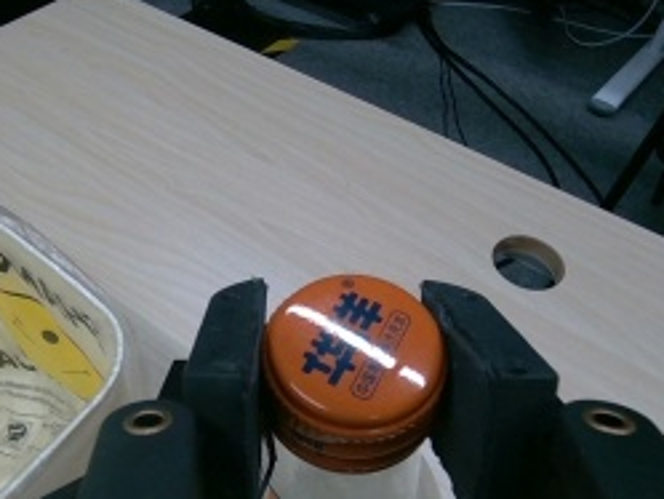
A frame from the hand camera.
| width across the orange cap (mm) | 25 |
